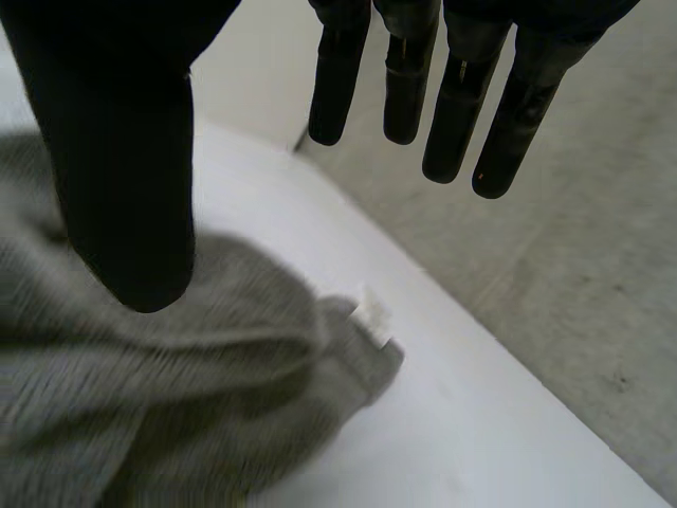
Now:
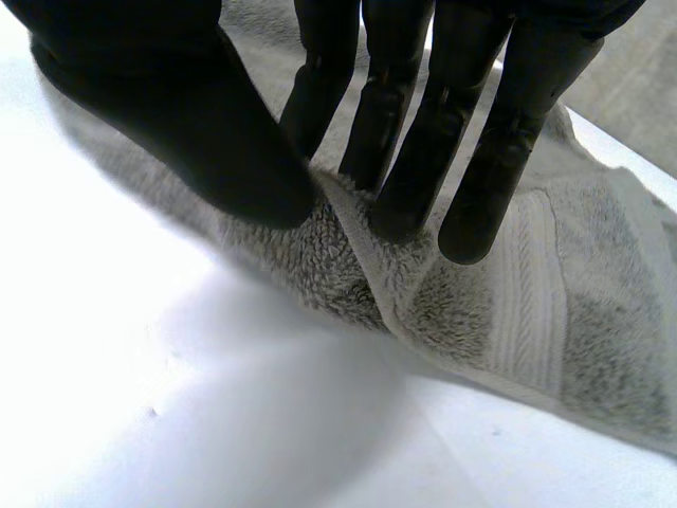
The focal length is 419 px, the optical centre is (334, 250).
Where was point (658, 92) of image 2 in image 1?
[515, 298]
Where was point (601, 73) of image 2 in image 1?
[475, 275]
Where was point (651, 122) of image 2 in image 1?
[511, 321]
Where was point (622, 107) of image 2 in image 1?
[491, 305]
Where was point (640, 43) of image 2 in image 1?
[501, 259]
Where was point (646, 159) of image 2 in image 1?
[510, 351]
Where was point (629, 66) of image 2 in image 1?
[495, 274]
